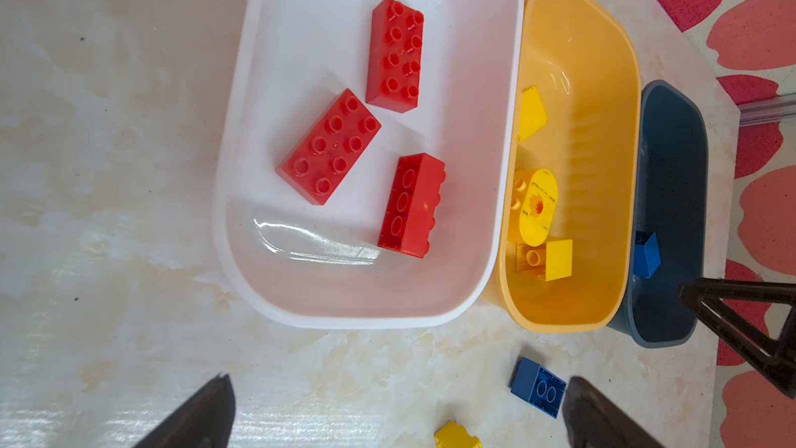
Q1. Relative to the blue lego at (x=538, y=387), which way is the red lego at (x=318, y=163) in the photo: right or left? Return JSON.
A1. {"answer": "left"}

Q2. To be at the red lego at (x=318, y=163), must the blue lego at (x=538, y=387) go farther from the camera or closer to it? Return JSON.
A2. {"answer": "closer"}

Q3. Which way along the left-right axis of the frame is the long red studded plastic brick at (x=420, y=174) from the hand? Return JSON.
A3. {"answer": "right"}

